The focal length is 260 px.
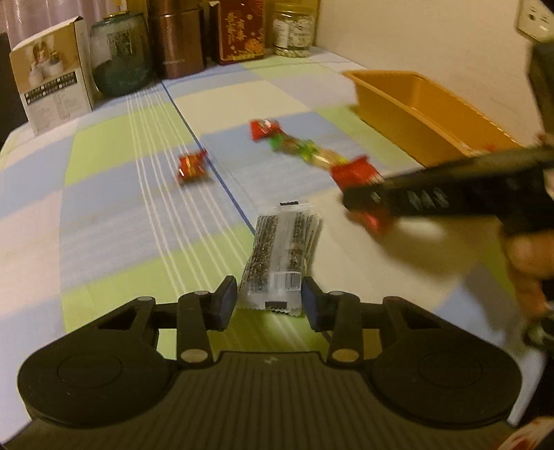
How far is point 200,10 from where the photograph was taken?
365 mm

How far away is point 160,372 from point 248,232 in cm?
16.1

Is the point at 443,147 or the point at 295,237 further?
the point at 443,147

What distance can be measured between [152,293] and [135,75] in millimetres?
413

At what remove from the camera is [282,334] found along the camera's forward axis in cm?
15.7

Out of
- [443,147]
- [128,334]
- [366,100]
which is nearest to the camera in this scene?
[128,334]

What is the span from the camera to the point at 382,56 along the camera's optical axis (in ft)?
1.547

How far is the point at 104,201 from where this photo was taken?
22.3 cm

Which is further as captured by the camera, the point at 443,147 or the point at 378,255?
the point at 443,147

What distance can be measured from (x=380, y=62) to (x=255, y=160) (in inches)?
18.39

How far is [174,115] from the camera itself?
334mm

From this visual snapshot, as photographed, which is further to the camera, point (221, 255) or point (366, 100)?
point (366, 100)

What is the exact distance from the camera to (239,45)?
1.485 ft

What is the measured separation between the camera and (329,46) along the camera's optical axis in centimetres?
59.7

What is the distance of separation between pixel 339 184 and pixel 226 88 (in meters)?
0.303

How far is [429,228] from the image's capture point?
0.706ft

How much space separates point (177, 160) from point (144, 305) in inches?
8.38

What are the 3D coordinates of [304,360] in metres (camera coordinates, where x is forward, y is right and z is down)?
(0.059, 0.009, 0.036)

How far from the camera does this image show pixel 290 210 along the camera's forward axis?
19.2 centimetres

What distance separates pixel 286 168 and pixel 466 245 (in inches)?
8.02

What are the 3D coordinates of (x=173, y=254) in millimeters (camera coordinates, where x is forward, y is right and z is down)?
(192, -75, 27)

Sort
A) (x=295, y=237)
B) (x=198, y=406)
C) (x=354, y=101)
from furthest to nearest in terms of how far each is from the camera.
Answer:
(x=354, y=101)
(x=295, y=237)
(x=198, y=406)

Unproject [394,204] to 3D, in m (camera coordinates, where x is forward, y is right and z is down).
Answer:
(0.130, 0.068, -0.008)
